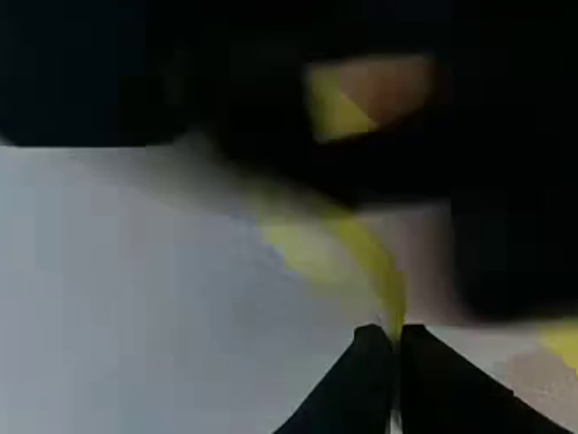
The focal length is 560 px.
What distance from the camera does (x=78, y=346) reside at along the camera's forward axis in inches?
8.34

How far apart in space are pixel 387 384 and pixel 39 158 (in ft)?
0.560

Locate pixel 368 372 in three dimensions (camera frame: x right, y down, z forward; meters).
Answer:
(0.012, 0.023, 0.081)

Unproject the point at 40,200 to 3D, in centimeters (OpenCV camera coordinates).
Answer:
(-8.7, -0.5, 20.9)

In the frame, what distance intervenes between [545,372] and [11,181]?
0.748ft

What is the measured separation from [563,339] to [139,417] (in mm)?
181

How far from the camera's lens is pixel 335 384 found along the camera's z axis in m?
0.077

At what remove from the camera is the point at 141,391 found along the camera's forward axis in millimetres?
213

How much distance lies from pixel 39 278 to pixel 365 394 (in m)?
0.169

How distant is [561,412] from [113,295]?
0.196 meters

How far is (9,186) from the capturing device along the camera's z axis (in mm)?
208

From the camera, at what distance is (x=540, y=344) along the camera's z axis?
0.236m

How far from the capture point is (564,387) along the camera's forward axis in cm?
23.6

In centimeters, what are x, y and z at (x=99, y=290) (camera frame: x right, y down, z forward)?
(-6.8, 2.7, 21.1)

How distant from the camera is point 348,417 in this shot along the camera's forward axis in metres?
0.066

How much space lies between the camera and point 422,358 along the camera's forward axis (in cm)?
8.6

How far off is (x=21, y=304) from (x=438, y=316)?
16.1 centimetres

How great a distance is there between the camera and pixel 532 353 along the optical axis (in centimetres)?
23.6
